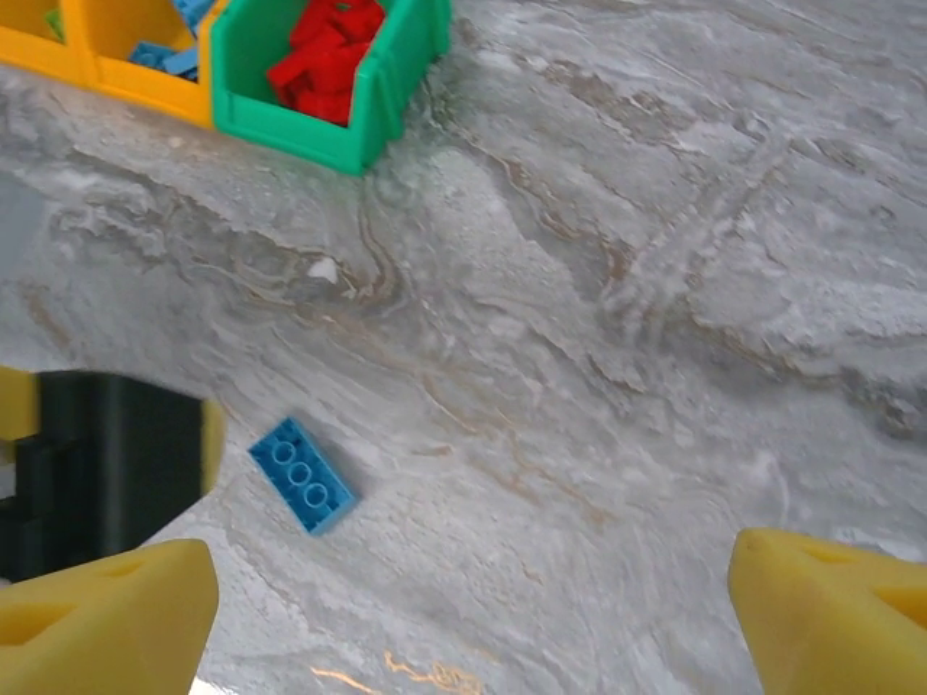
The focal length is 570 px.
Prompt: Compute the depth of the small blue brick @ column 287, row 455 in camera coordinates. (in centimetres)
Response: It's about 33.5 centimetres away.

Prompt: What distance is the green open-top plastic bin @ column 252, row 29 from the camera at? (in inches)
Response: That's 15.5 inches.

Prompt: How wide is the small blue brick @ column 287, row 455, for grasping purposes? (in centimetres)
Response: About 3.2 centimetres, judging by the image.

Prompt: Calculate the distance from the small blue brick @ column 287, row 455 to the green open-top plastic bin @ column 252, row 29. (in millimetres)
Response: My estimate is 297 millimetres.

